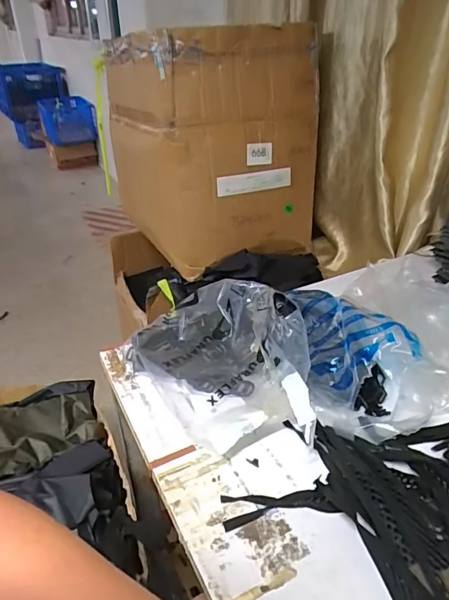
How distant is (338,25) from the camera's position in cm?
111.4

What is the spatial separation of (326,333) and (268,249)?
0.608 meters

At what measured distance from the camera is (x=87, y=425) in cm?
93.9

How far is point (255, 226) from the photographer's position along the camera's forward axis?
47.61 inches

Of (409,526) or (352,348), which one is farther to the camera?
(352,348)

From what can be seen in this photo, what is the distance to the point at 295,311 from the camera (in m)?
0.623

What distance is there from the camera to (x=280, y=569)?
0.455 meters

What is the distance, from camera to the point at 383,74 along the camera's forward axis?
3.251ft

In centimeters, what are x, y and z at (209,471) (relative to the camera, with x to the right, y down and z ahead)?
(-1.8, 21.4, 55.5)

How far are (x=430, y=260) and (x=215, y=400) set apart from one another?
2.102ft

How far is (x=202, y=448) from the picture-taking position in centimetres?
58.1

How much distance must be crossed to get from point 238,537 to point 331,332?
0.313 m

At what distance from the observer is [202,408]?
0.613 meters

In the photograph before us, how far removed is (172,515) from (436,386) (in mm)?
418

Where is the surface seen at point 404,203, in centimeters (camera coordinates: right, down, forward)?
(46.7, -24.9, 115.4)

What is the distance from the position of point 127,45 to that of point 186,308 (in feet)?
2.262

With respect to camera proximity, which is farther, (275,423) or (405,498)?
(275,423)

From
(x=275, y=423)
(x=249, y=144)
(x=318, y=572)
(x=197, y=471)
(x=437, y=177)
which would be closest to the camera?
(x=318, y=572)

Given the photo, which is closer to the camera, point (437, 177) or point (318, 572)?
point (318, 572)

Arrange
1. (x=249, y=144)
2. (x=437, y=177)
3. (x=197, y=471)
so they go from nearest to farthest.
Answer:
(x=197, y=471) < (x=437, y=177) < (x=249, y=144)

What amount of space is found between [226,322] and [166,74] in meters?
0.670

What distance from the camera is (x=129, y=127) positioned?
4.131ft

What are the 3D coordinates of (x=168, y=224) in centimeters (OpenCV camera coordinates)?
(-16.7, -22.5, 132.8)
